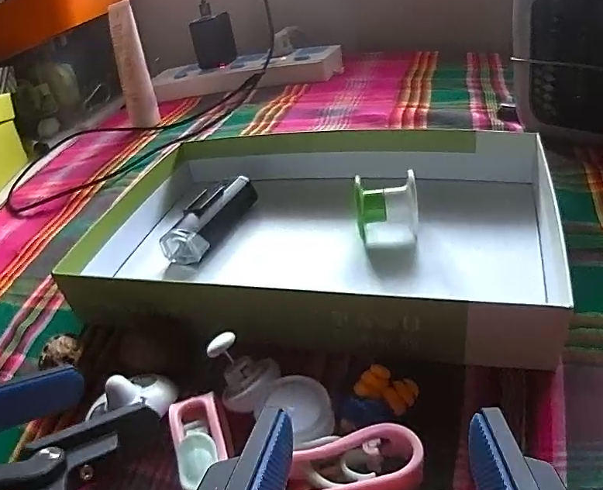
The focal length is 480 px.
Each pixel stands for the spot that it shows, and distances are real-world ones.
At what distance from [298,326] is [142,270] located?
0.125 metres

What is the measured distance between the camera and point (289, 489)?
14.3cm

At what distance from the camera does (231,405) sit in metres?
0.169

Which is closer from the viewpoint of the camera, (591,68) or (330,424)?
(330,424)

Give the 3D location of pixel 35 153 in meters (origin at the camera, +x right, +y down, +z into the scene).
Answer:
(-0.352, -0.127, 0.550)

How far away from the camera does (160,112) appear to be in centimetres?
54.4

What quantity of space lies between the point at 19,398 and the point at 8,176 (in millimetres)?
447

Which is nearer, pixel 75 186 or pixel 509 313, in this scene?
pixel 509 313

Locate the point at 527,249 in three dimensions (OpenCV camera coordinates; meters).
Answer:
(0.112, 0.000, 0.219)

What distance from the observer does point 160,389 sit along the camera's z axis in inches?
7.01

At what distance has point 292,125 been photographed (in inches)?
16.00

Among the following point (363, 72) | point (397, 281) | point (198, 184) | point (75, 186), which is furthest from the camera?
point (363, 72)

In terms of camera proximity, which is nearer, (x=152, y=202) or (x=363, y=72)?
(x=152, y=202)

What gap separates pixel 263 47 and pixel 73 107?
28.8cm

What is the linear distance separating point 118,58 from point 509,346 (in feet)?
1.551

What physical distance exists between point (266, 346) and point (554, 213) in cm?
14.0

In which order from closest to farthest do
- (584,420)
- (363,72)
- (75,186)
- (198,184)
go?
(584,420)
(198,184)
(75,186)
(363,72)

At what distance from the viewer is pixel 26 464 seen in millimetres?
108

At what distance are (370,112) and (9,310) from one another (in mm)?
320

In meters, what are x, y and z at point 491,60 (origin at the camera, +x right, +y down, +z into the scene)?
(0.217, -0.227, 0.510)

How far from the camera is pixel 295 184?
1.028 feet

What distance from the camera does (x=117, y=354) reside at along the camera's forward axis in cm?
22.0

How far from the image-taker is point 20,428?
19.3 centimetres
